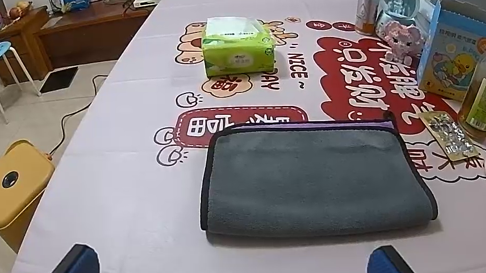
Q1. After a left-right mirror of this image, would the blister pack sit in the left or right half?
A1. left

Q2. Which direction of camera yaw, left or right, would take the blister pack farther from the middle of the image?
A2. left

